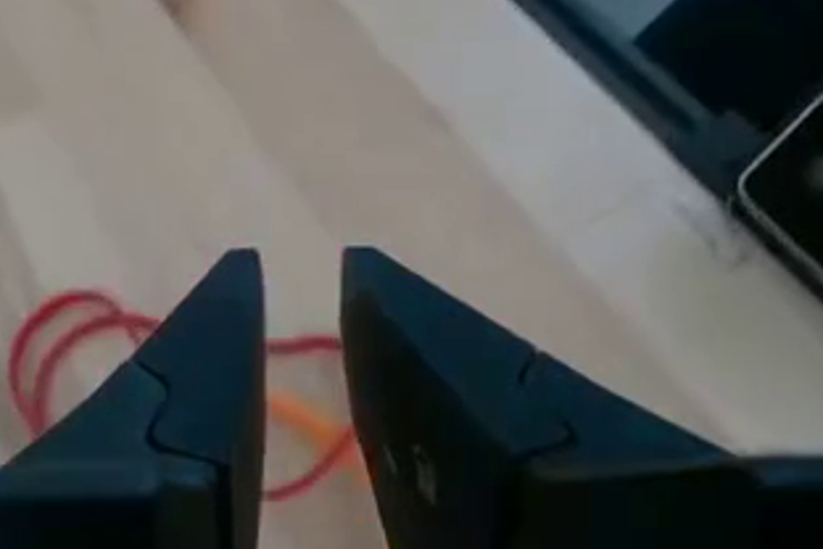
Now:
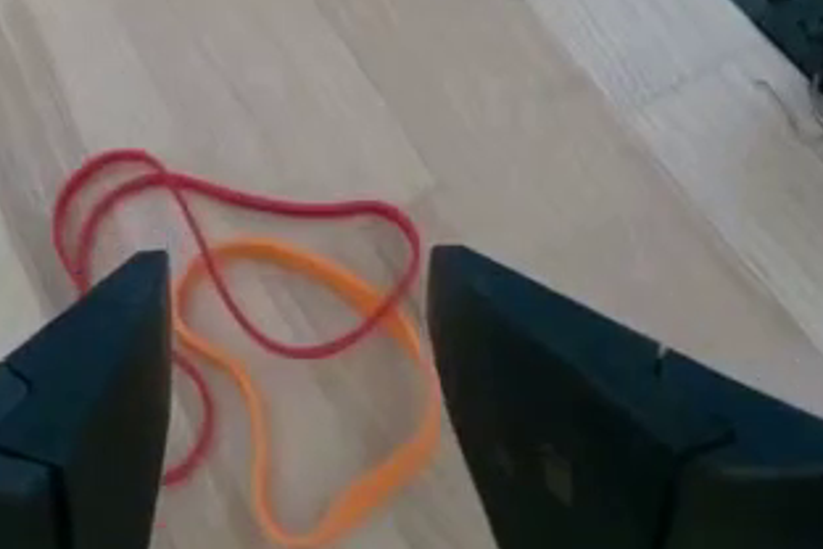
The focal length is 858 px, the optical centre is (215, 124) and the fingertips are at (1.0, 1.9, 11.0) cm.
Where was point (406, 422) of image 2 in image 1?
out of view
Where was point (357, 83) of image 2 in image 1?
[305, 218]
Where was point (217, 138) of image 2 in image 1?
[170, 276]
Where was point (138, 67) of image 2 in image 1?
[91, 205]
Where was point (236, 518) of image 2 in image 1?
out of view
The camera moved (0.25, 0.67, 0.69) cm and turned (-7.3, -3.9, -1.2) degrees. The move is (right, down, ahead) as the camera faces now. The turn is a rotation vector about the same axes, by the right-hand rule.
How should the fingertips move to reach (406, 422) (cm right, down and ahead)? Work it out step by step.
Match in image 1: out of view, so can't triangulate
Depth ≈ 17.1 cm
Right of the camera = (x - centre x) * depth / focal length = (406 - 215) * 17.1 / 858 = 3.8 cm
Down from the camera = (y - centre y) * depth / focal length = (422 - 124) * 17.1 / 858 = 5.9 cm
From the fingertips = (right, down, depth) - fingertips = (3.8, 5.9, 17.1) - (1.0, 1.9, 11.0) = (2.8, 4.0, 6.1) cm
Between the fingers? no
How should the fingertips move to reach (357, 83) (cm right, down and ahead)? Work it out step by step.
Match in image 1: (305, 218)
Lens distortion: small
Corrected for the turn = (305, 218) rotated by (7.3, 3.9, 1.2) degrees = (363, 111)
Shift in y = 111 - 83 = 28 px
Pixels from centre = 111 - 124 = -13 px
Depth = (focal length * move down - pixels from centre * move ahead) / shift = (858 * 0.67 - (-13) * 0.69) / 28 = (574.86 - (-8.97)) / 28 = 583.83 / 28 = 20.9 cm
Right of the camera = (x - centre x) * depth / focal length = (357 - 215) * 20.9 / 858 = 3.5 cm
Down from the camera = (y - centre y) * depth / focal length = (83 - 124) * 20.9 / 858 = -1.0 cm
From the fingertips = (right, down, depth) - fingertips = (3.5, -1.0, 20.9) - (1.0, 1.9, 11.0) = (2.5, -2.9, 9.9) cm
Between the fingers? no
